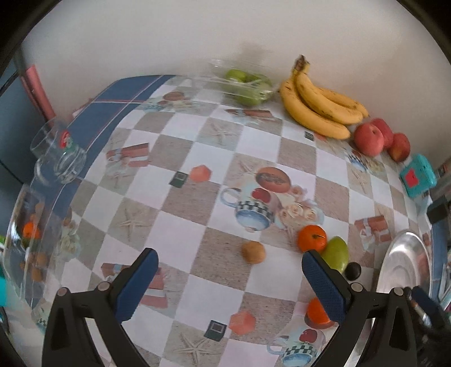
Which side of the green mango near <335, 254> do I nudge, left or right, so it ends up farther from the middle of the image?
left

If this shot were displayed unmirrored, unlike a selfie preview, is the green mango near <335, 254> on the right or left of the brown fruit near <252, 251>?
right

